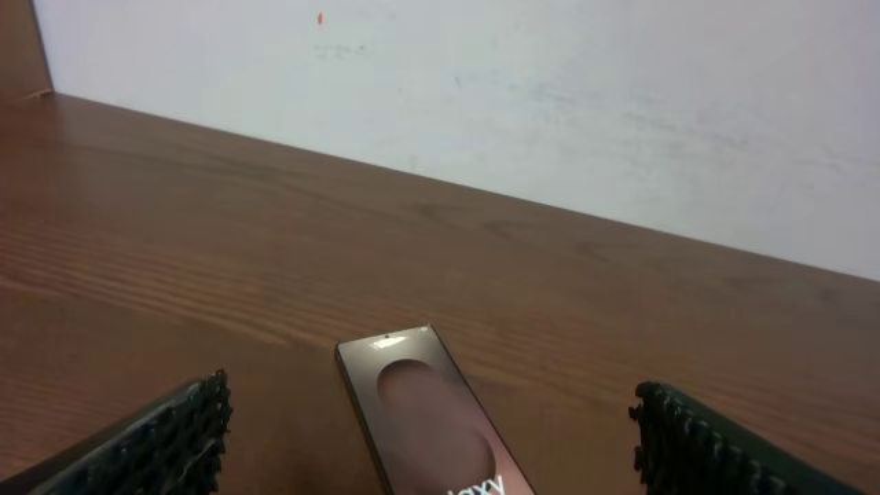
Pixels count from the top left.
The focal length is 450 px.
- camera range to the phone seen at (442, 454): 0.261 m.
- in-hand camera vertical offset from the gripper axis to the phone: 0.150 m down.
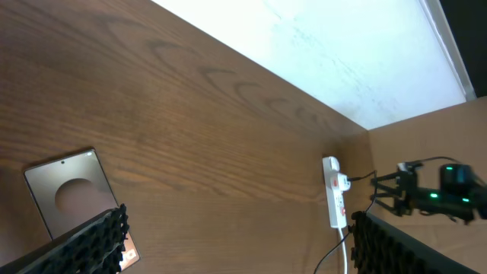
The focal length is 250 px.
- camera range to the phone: 0.300 m.
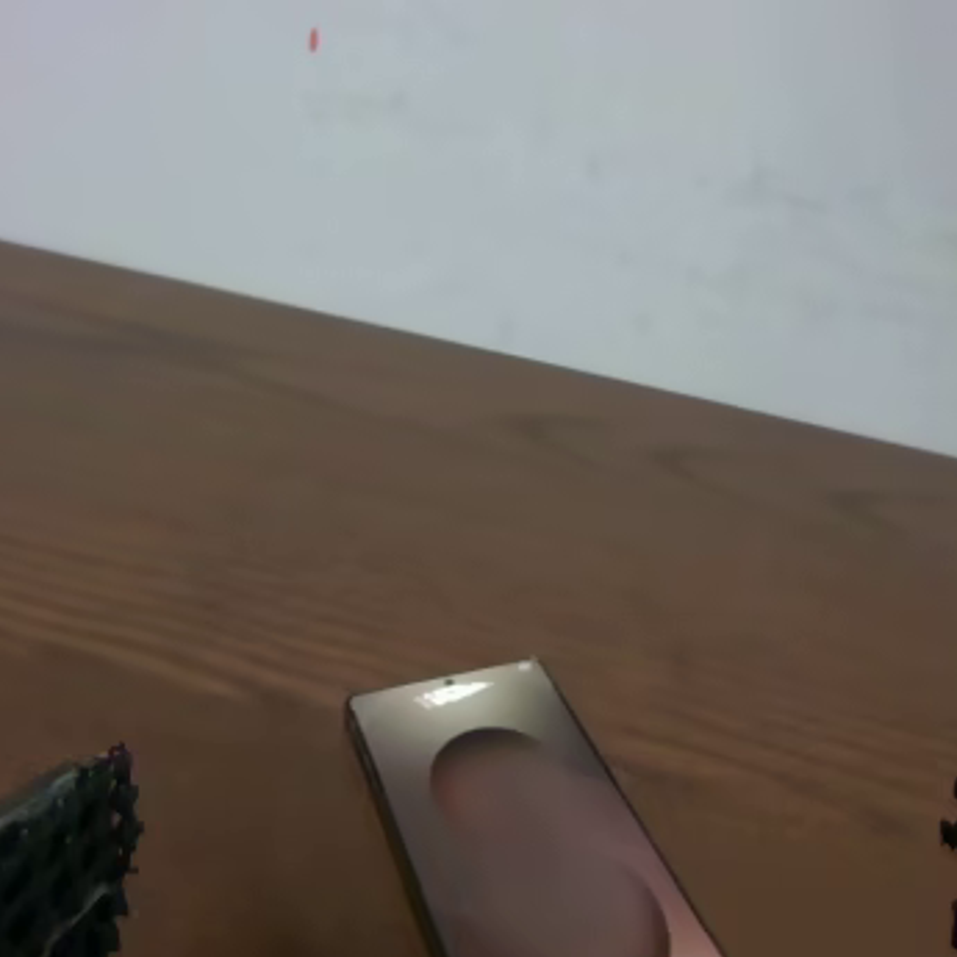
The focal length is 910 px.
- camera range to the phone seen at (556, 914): 0.261 m.
